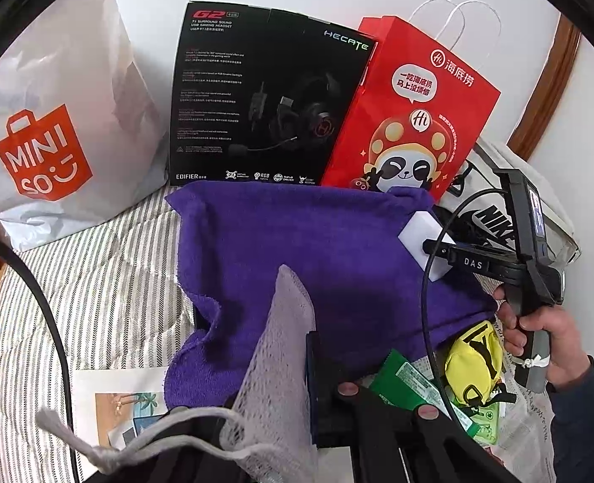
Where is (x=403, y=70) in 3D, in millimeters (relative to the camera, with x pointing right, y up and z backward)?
(129, 218, -250)

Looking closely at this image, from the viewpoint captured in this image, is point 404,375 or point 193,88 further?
point 193,88

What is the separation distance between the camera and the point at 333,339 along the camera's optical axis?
21.2 centimetres

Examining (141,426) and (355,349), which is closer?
(141,426)

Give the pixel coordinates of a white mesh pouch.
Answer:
[280, 360]

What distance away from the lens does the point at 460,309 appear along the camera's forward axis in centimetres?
27.8

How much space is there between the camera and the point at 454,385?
6.81 inches

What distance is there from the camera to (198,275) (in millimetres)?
187

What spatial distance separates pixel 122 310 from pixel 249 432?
0.596 feet

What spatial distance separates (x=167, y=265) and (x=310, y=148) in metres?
0.223

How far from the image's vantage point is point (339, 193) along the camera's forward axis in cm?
32.6

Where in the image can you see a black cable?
[424, 300]

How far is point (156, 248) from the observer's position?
23.8 centimetres

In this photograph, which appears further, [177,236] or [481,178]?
[481,178]

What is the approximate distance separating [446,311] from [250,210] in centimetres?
26.4

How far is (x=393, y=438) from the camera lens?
0.052 metres

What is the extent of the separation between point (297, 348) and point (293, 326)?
1.3cm

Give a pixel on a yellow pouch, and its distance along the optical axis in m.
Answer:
(473, 360), 0.169 m

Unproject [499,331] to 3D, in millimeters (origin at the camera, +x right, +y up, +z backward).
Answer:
(299, -120, -275)

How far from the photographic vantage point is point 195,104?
0.243 meters
